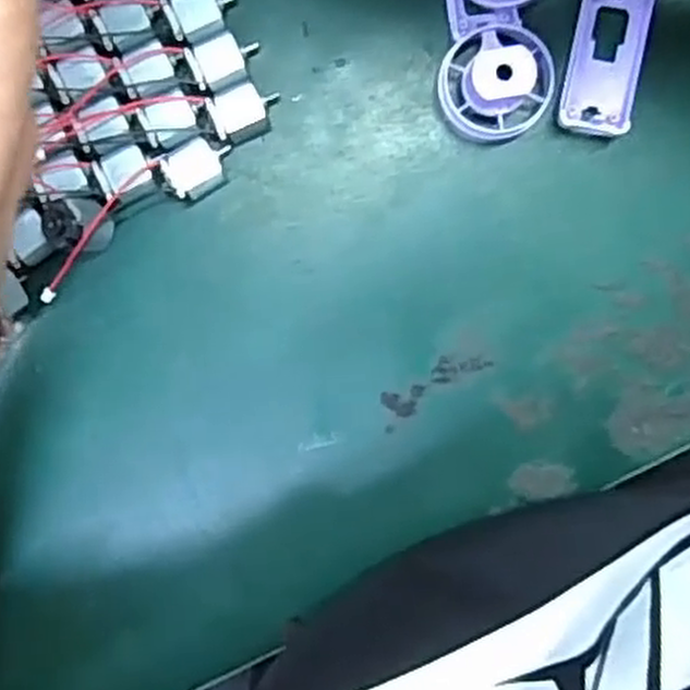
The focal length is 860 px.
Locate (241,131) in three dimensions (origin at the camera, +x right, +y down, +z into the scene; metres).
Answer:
(-0.038, -0.079, 0.313)

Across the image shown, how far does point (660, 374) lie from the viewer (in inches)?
13.25

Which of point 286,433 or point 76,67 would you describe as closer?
point 76,67

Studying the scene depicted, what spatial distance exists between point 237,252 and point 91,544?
129mm

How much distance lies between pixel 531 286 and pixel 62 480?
0.20 m

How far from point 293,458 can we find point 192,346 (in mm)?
60

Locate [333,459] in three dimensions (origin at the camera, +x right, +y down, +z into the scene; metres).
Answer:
(-0.005, 0.044, 0.342)

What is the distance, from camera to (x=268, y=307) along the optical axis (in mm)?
337

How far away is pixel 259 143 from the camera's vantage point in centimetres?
32.5

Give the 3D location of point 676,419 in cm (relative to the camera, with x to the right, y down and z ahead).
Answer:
(12.4, 2.7, 34.1)

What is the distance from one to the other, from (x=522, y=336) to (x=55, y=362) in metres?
0.18

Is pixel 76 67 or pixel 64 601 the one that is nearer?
pixel 76 67

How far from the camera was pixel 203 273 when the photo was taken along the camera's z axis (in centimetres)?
33.3

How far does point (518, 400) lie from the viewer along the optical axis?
0.34m

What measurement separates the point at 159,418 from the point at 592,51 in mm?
214

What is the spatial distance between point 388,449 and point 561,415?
66 mm

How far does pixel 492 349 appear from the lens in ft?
1.10

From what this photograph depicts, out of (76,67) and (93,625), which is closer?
(76,67)

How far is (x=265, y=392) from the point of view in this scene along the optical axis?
34.1 centimetres

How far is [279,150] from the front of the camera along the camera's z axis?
326 mm

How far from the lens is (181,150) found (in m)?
0.31
